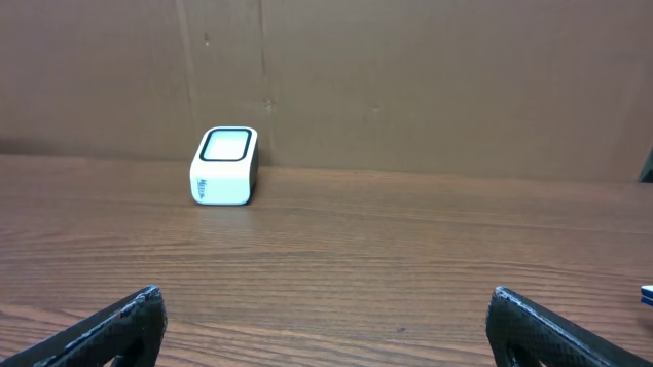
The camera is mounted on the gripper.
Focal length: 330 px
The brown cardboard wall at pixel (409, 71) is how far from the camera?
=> 558 millimetres.
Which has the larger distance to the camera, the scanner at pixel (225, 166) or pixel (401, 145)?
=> Pixel (401, 145).
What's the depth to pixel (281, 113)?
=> 612 millimetres.
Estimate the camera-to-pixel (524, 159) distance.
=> 600 millimetres.
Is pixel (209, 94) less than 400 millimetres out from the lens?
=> No.
